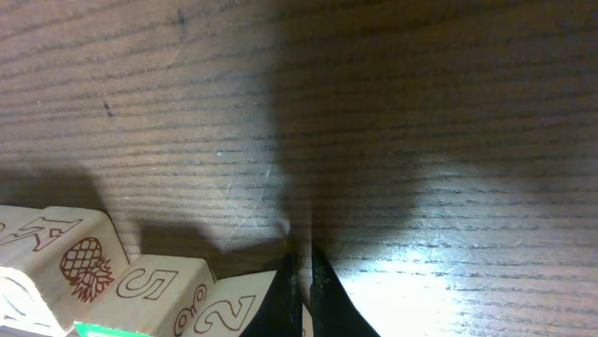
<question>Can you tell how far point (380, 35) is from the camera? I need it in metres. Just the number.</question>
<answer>0.064</answer>
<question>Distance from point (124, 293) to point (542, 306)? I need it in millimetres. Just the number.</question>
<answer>124</answer>
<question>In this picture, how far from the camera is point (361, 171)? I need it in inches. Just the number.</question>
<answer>3.1</answer>
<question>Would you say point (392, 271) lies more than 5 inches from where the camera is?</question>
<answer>no</answer>
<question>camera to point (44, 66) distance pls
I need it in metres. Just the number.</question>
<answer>0.090</answer>
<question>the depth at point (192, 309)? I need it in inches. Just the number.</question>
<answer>3.9</answer>
